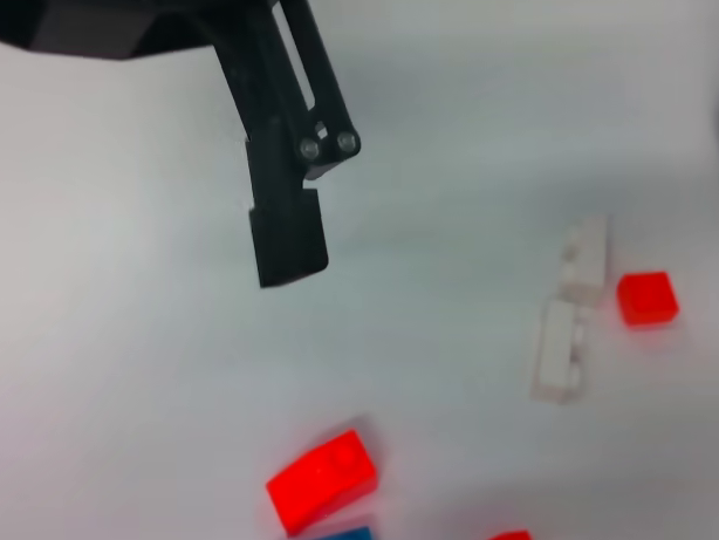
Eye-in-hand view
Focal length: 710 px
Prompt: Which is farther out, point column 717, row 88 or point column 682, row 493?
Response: point column 717, row 88

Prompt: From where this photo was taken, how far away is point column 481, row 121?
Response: 0.301 metres

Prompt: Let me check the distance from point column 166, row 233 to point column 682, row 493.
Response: 0.201 metres

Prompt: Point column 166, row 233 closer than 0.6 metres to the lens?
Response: yes

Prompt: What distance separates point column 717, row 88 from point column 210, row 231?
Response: 0.223 metres

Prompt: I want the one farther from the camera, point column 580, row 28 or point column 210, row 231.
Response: point column 580, row 28

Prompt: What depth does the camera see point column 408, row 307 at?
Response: 0.255 metres

